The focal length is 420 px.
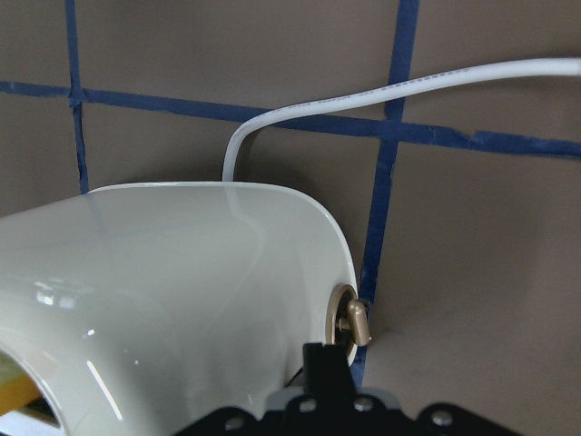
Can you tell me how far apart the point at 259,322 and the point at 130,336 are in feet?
0.163

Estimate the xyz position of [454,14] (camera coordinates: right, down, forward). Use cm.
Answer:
(7.5, -9.5, 19.8)

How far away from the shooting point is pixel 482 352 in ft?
0.770

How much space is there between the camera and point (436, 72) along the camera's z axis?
0.682 ft

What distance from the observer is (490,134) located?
0.671 ft

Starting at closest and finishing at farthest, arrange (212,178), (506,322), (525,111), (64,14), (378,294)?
(525,111)
(506,322)
(378,294)
(212,178)
(64,14)

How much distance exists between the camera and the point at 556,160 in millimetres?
195

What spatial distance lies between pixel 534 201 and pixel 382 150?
79mm

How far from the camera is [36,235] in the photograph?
156mm

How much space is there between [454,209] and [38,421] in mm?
205

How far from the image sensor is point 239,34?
250 millimetres

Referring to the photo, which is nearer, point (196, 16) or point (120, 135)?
point (196, 16)

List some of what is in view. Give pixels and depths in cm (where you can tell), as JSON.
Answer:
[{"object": "knob", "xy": [350, 318], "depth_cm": 20.9}, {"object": "cord", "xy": [381, 95]}]

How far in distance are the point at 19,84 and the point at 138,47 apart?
0.139 m

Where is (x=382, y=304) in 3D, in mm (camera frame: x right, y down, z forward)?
(52, 54, 254)

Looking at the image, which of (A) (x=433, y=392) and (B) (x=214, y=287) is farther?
(A) (x=433, y=392)

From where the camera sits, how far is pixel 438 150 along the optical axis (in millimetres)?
217

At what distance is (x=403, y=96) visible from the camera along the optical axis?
218 millimetres
